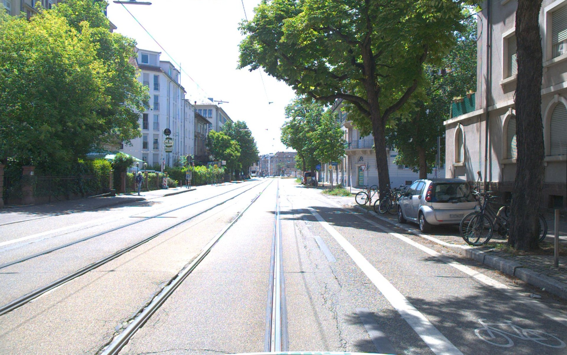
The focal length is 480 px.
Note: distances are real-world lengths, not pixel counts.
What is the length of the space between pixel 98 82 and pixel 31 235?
14050 mm

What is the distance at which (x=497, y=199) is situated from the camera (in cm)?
1031

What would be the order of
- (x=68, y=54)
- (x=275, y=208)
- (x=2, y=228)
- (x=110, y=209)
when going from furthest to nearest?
(x=68, y=54) > (x=275, y=208) > (x=110, y=209) > (x=2, y=228)

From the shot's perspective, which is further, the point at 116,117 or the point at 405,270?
the point at 116,117

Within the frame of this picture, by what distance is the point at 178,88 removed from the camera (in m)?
79.6

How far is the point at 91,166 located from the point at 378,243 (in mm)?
22974

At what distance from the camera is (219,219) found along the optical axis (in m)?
15.5

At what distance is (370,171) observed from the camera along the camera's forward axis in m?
56.4

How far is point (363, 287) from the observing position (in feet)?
20.9

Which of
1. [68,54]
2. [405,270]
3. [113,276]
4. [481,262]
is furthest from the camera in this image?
[68,54]

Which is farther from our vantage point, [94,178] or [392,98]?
[94,178]

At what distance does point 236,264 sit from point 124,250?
2.60 m

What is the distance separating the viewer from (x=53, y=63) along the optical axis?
22865mm

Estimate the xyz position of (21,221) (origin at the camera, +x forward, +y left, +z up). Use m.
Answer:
(14.95, 8.37, -1.39)

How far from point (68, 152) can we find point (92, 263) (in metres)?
18.1

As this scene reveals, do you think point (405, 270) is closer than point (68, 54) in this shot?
Yes

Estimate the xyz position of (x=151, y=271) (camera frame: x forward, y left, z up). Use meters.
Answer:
(7.31, 2.10, -1.41)

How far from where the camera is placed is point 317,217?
16.7 m

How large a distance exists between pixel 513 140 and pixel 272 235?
38.2ft

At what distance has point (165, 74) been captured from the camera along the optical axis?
70.6 m

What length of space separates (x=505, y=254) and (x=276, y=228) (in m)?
6.35

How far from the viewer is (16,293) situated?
5836 millimetres

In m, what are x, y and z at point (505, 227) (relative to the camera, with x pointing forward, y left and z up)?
(10.19, -4.64, -1.07)
